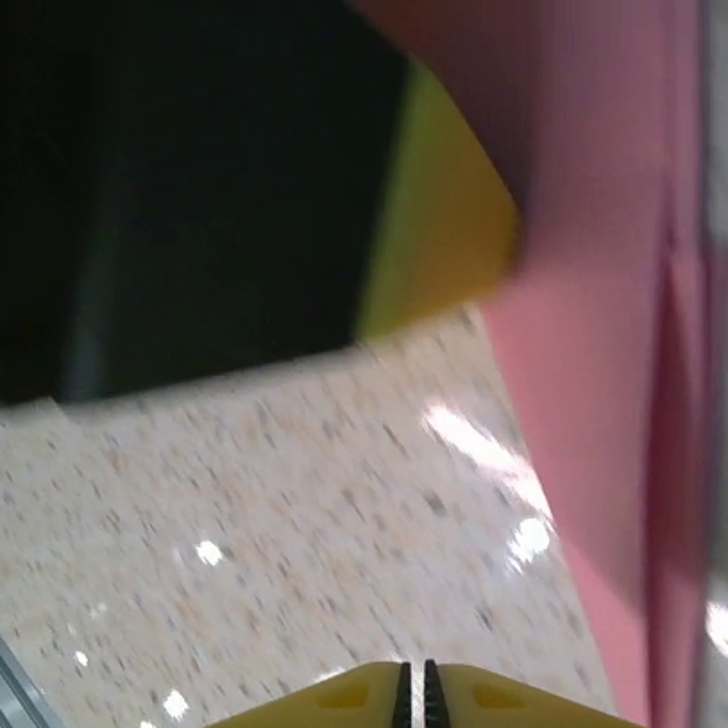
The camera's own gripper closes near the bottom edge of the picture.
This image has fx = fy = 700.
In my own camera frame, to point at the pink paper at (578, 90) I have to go up.
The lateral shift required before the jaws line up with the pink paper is 25 millimeters right.
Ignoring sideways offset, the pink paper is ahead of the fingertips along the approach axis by 53 millimeters.
